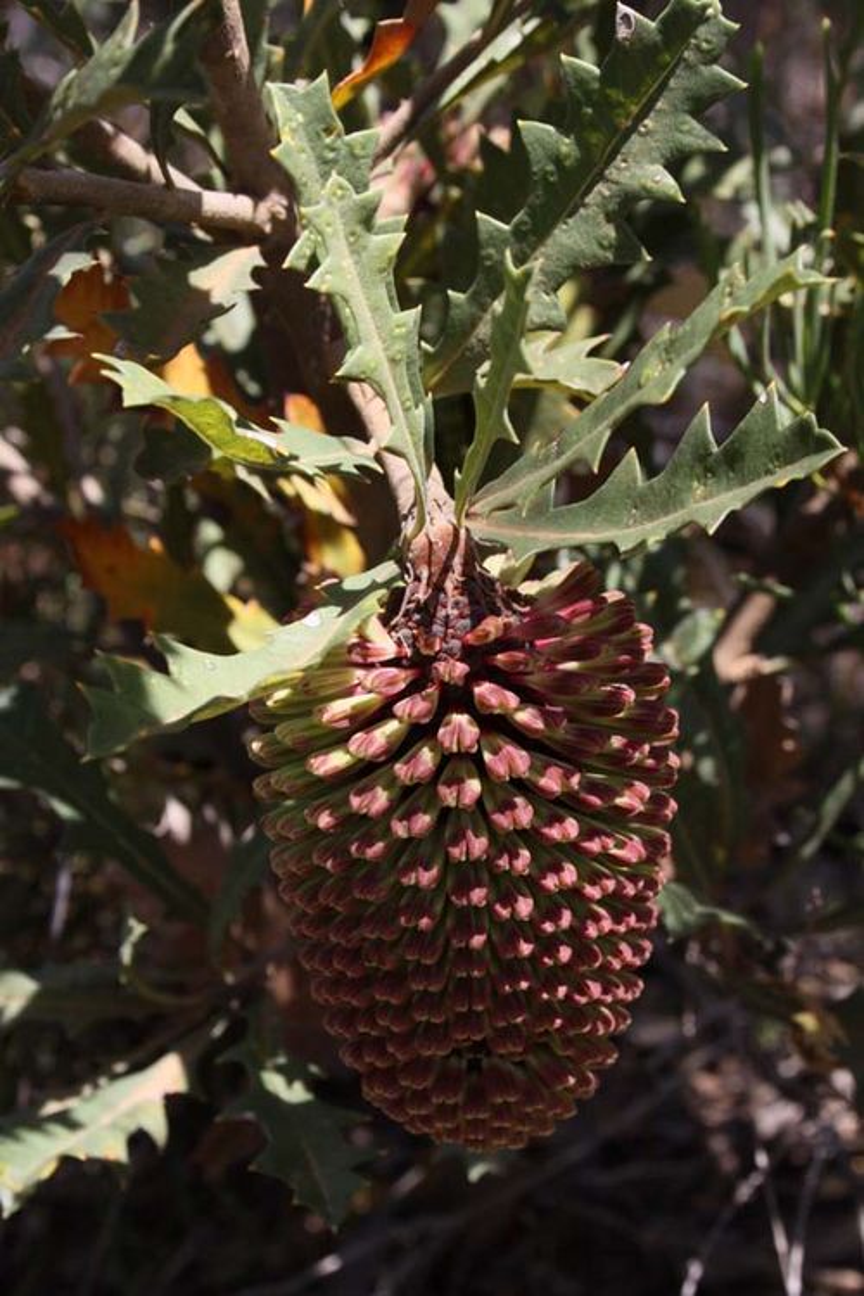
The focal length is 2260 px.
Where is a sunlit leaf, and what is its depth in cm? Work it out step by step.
Pixel: (220, 674)
Edges: (92, 726), (393, 574)
Size in pixels = sqrt((393 - 92)^2 + (726 - 574)^2) = 337 px
Physical size ≈ 4.6 cm
Distance from the camera = focal length * physical size / size in pixels = 2260 * 4.6 / 337 = 30.8 cm
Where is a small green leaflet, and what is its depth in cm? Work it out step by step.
Pixel: (356, 263)
Edges: (294, 87), (419, 522)
Size in pixels = sqrt((419 - 294)^2 + (522 - 87)^2) = 453 px
Physical size ≈ 6.7 cm
Distance from the camera = focal length * physical size / size in pixels = 2260 * 6.7 / 453 = 33.4 cm
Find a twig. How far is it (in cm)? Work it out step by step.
Pixel: (147, 201)
Edges: (16, 180), (275, 218)
Size in pixels = sqrt((275 - 16)^2 + (218 - 180)^2) = 262 px
Physical size ≈ 4.3 cm
Distance from the camera = focal length * physical size / size in pixels = 2260 * 4.3 / 262 = 37.1 cm
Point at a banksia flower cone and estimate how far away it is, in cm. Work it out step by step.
Pixel: (476, 840)
Edges: (465, 534), (470, 1146)
Size in pixels = sqrt((470 - 465)^2 + (1146 - 534)^2) = 612 px
Physical size ≈ 9.4 cm
Distance from the camera = focal length * physical size / size in pixels = 2260 * 9.4 / 612 = 34.7 cm
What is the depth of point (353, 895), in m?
0.34
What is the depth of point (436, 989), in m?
0.35
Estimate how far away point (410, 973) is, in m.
0.35
